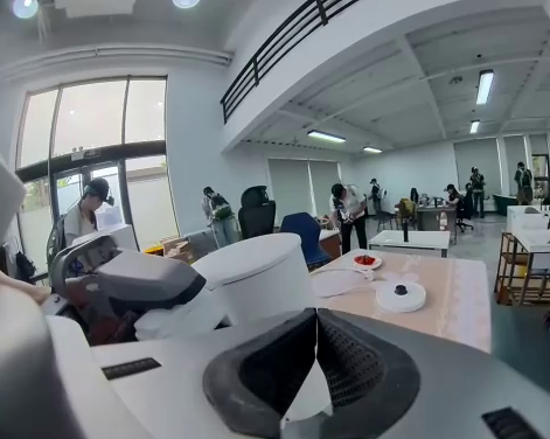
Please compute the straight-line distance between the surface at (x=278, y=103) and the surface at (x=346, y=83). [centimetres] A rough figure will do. 106 centimetres.
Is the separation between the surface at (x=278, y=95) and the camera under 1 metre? No.
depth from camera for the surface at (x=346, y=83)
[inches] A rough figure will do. 82 inches.
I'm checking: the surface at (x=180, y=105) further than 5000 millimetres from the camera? No.
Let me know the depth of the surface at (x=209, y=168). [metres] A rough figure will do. 3.92 metres.
